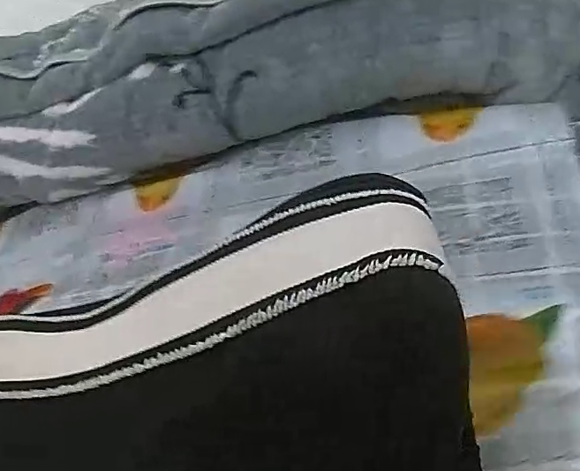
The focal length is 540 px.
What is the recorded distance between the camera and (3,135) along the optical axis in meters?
0.485

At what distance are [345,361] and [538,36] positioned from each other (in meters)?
0.282

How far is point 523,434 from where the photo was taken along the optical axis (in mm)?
170

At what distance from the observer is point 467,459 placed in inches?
4.72

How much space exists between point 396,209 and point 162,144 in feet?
0.976

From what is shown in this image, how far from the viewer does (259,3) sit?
1.230ft

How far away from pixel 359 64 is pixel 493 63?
90 mm

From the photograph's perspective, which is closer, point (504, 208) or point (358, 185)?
point (358, 185)

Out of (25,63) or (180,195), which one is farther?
(25,63)

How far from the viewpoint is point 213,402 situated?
15.7cm

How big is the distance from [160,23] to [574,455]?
41.8 centimetres

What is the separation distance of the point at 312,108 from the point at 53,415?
0.284 meters

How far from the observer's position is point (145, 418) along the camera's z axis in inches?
6.64

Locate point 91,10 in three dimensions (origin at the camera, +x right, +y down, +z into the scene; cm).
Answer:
(-24.7, -28.7, 60.1)

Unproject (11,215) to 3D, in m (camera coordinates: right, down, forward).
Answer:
(-0.304, -0.039, 0.546)

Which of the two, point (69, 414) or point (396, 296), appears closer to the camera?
point (396, 296)

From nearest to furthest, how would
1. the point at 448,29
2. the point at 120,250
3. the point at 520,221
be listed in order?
the point at 520,221
the point at 448,29
the point at 120,250

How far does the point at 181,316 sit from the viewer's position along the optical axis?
191mm

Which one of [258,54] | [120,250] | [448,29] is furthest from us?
[120,250]

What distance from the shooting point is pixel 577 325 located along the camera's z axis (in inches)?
7.96

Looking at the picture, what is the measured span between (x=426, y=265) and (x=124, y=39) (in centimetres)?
37.8

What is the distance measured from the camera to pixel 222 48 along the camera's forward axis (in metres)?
0.397

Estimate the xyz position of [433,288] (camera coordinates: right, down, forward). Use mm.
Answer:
(41, 15, 153)
